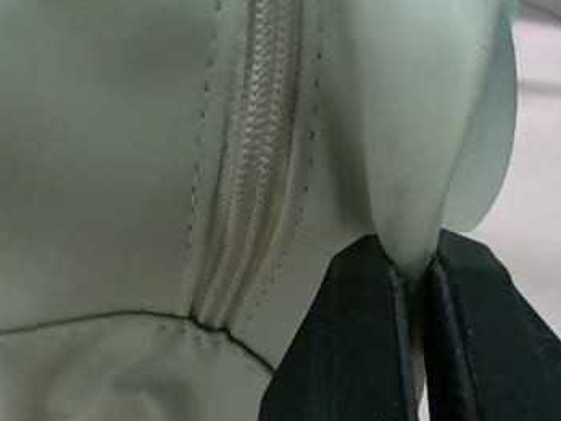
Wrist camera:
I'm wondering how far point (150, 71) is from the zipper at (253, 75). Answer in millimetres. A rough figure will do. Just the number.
16

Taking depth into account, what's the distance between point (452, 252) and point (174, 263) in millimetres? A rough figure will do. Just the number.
53

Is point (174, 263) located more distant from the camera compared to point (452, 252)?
yep

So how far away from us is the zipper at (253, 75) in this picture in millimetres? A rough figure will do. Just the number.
94

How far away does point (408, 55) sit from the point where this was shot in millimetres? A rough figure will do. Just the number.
77

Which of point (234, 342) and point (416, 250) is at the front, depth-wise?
point (416, 250)

